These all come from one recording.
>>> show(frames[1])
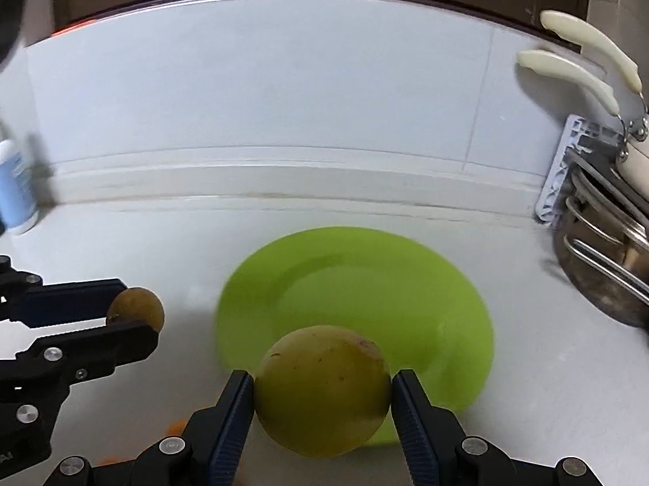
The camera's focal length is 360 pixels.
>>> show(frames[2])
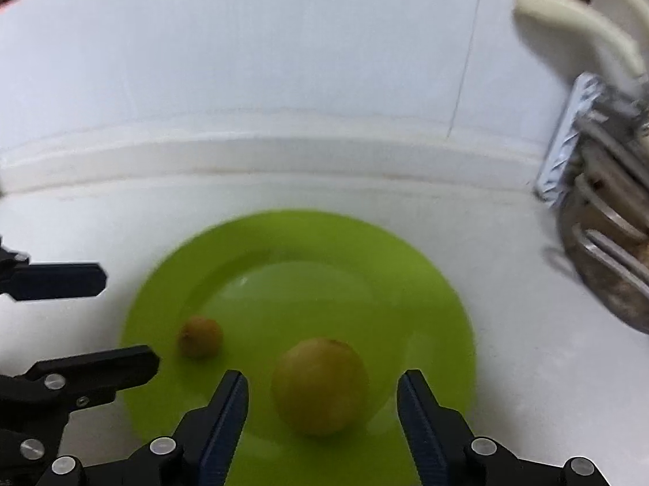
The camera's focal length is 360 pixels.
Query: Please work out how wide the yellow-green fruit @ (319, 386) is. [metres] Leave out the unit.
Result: 0.049
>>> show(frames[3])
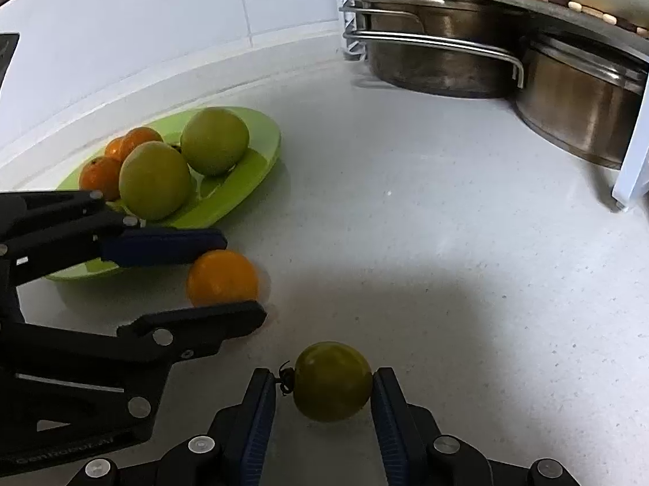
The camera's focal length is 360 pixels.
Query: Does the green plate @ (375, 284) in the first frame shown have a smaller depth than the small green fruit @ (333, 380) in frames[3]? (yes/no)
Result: No.
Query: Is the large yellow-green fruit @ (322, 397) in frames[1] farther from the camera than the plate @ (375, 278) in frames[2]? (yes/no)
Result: No.
